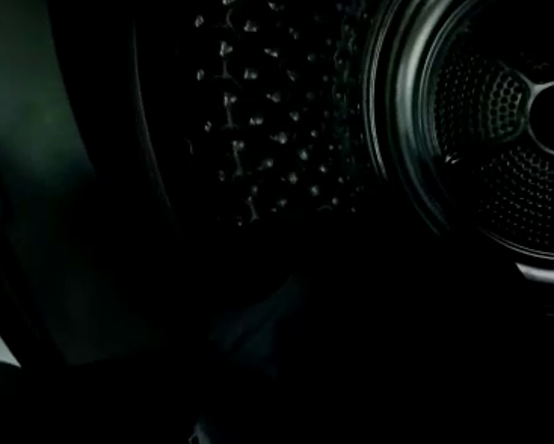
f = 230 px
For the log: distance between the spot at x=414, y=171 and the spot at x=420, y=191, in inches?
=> Roughly 1.3 inches.
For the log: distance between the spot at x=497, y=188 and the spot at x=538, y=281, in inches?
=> Roughly 6.2 inches.
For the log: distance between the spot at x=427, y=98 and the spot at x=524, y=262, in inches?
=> Roughly 11.5 inches.
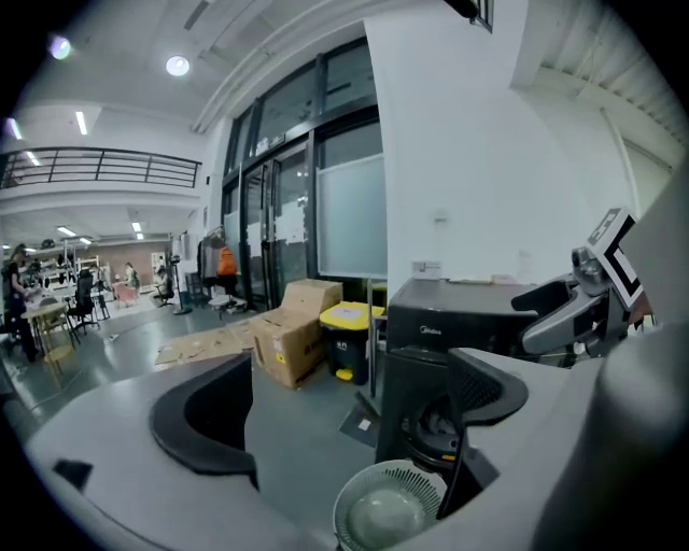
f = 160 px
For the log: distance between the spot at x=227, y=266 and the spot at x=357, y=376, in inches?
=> Roughly 94.6 inches.
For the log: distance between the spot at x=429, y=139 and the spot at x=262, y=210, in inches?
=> Roughly 86.7 inches.
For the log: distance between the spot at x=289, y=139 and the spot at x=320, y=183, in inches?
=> Roughly 34.4 inches.
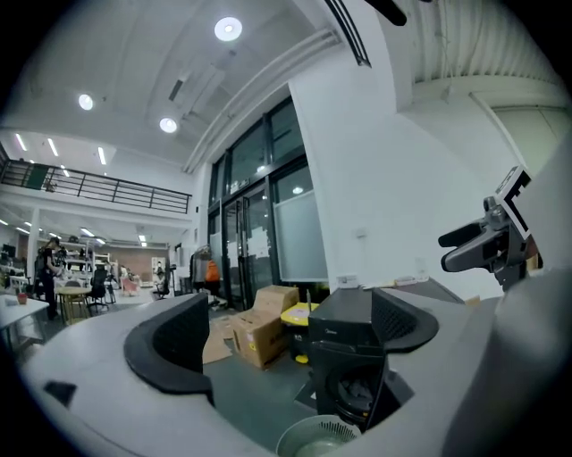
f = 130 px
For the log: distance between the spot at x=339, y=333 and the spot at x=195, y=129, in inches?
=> Roughly 214.7 inches.
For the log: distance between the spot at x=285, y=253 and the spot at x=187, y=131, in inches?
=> Roughly 195.1 inches.
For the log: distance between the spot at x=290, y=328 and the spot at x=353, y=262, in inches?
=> Roughly 33.7 inches.
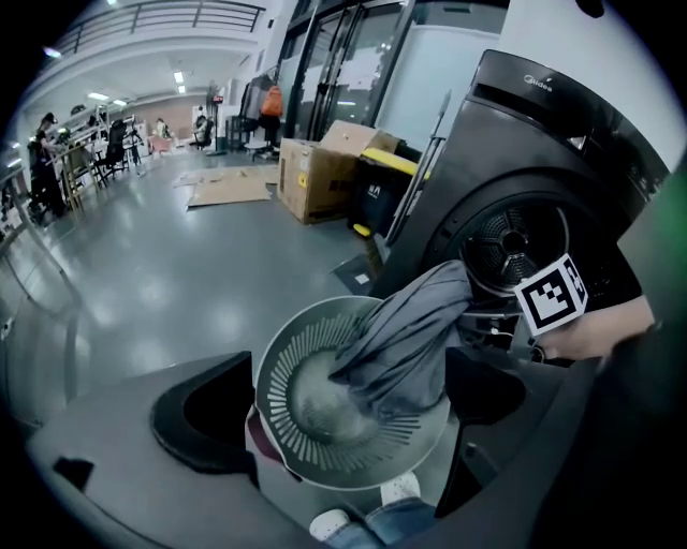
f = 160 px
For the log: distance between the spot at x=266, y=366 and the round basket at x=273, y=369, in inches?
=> Roughly 1.5 inches.
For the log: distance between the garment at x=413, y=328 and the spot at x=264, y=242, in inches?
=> Roughly 32.7 inches.
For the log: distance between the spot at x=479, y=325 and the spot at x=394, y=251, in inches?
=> Roughly 9.3 inches.
